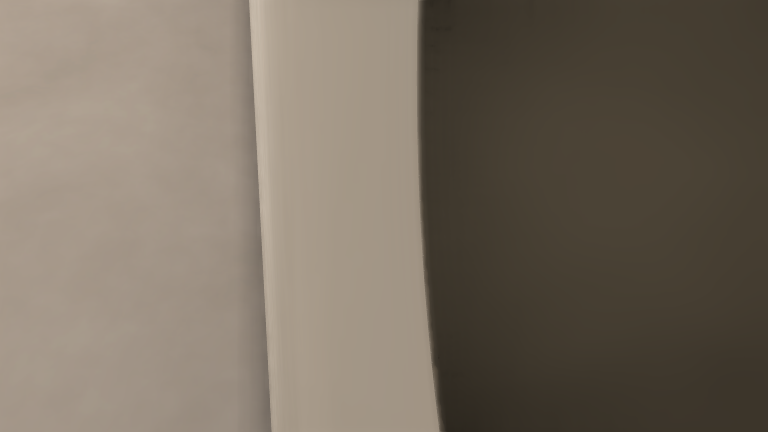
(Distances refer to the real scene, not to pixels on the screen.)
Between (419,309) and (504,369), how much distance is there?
5.55 inches

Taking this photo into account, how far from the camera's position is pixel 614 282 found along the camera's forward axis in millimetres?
105

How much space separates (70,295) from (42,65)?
0.492 m

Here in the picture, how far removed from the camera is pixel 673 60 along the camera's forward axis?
8.8 centimetres

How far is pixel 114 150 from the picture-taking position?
1.112 meters

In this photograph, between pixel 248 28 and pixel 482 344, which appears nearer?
pixel 482 344

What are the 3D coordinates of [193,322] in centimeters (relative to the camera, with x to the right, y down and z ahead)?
(-27.2, 15.2, 95.1)

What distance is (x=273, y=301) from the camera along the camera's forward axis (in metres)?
0.271

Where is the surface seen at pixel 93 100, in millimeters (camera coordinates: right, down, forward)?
(-511, -203, 1171)

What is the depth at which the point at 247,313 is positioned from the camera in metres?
0.969

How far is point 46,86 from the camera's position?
1176mm

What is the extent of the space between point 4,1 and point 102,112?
36.5 cm

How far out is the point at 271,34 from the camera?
14.0cm

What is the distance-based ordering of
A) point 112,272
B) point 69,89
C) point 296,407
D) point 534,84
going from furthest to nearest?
point 69,89, point 112,272, point 534,84, point 296,407

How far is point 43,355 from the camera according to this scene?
2.940 ft

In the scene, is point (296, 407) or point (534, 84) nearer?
point (296, 407)

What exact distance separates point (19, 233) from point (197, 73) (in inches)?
16.87

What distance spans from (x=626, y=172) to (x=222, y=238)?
0.982 metres

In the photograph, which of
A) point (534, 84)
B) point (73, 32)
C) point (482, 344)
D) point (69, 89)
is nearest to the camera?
point (534, 84)

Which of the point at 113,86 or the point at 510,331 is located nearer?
the point at 510,331

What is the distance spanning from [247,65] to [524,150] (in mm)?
1201

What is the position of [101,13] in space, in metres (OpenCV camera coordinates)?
(-0.553, -0.397, 1.304)

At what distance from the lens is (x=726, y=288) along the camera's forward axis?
0.080 metres
